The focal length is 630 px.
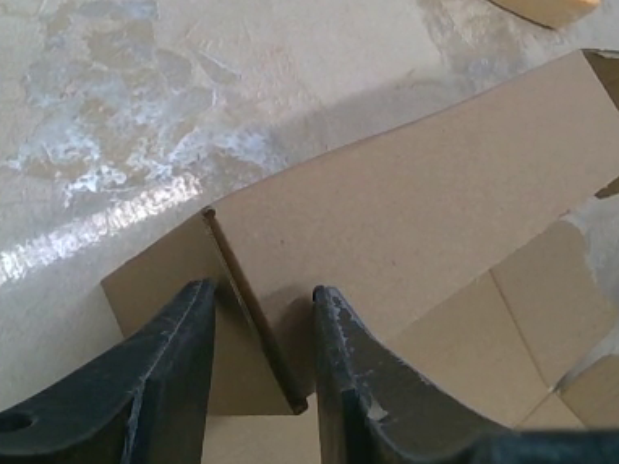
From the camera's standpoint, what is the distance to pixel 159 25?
25.1cm

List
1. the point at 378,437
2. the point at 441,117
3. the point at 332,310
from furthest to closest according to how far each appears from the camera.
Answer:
the point at 441,117 > the point at 332,310 > the point at 378,437

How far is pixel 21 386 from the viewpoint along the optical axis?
0.20 m

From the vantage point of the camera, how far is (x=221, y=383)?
0.542 feet

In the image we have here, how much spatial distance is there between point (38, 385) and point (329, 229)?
0.359 feet

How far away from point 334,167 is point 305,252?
2.6 centimetres

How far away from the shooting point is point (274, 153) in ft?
0.87

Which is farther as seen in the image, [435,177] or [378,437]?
[435,177]

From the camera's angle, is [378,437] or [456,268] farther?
[456,268]

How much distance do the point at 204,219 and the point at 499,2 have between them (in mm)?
300

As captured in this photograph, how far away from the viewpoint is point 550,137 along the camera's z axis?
0.698 ft

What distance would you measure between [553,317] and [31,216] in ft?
0.85

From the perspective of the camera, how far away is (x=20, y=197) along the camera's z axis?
0.21 m

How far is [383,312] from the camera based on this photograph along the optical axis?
0.523ft

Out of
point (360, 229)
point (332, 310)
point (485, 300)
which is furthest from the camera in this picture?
point (485, 300)

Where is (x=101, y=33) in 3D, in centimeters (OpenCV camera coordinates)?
(-8.0, -7.6, 23.7)

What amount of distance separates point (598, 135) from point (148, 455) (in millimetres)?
201

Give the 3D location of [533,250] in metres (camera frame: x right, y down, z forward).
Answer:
(0.119, 0.010, 0.338)

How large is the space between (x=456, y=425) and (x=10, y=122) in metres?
0.19

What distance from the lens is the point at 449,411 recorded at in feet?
0.26

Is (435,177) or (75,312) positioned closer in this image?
(435,177)

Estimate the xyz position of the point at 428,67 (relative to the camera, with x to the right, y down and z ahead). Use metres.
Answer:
(0.063, -0.087, 0.331)

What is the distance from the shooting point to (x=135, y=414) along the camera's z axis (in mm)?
79
